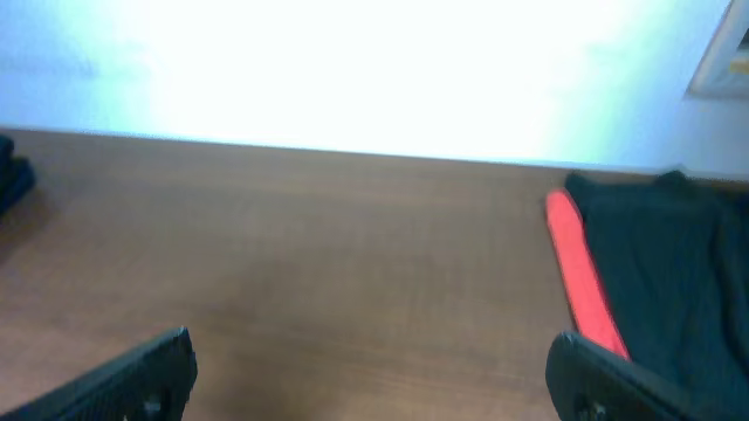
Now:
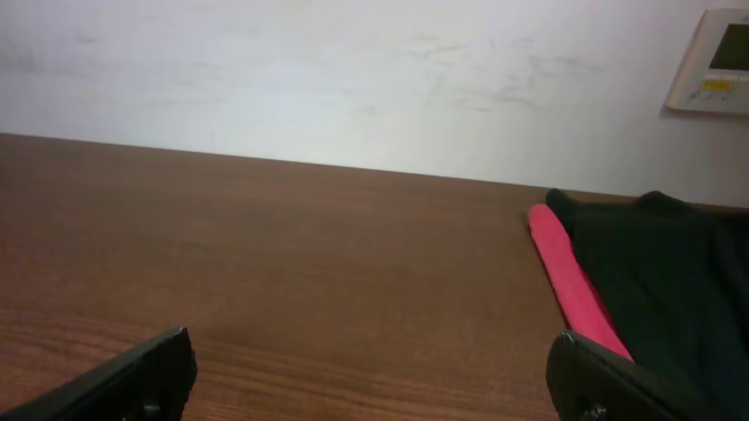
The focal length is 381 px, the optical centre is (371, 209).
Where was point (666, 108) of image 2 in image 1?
[690, 90]
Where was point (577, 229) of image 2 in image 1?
[590, 216]
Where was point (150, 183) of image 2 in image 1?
[204, 178]
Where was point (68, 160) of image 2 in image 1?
[130, 158]
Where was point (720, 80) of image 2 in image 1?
[745, 62]
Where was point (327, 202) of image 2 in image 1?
[360, 193]
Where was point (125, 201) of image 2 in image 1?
[187, 198]
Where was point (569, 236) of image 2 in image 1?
[582, 222]
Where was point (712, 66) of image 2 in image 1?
[739, 48]
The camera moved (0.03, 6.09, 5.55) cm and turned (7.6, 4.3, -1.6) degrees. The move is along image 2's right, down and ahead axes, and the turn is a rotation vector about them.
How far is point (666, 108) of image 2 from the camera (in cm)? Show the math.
Match in image 1: (690, 90)
Lens distortion: small
Corrected for the turn = (690, 90) rotated by (-7.6, -4.3, 1.6) degrees = (638, 156)
Shift in y = 156 - 108 = 48 px
Pixels from centre = 156 - 209 = -53 px
Depth = (focal length × move down - pixels from centre × move ahead) / shift = (381 × 6.09 - (-53) × 5.55) / 48 = (2320.29 - (-294.15)) / 48 = 2614.44 / 48 = 54.5 cm
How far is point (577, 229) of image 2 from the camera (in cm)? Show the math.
Match in image 1: (590, 216)
Lens distortion: small
Corrected for the turn = (590, 216) rotated by (-7.6, -4.3, 1.6) degrees = (555, 271)
Shift in y = 271 - 229 = 42 px
Pixels from centre = 271 - 209 = 62 px
Depth = (focal length × move down - pixels from centre × move ahead) / shift = (381 × 6.09 - 62 × 5.55) / 42 = (2320.29 - 344.1) / 42 = 1976.19 / 42 = 47.1 cm
